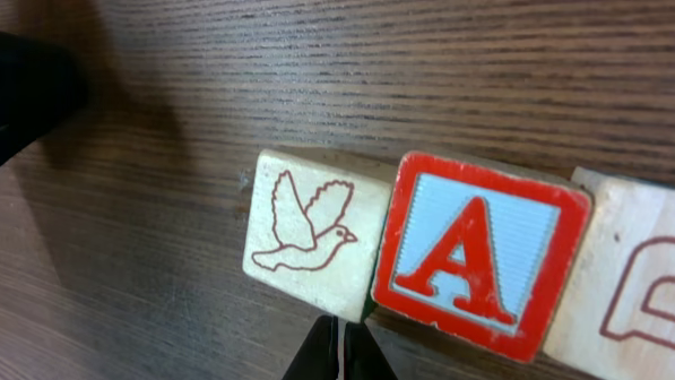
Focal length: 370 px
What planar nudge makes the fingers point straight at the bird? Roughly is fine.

left: 1 centimetre, then up: 3 centimetres

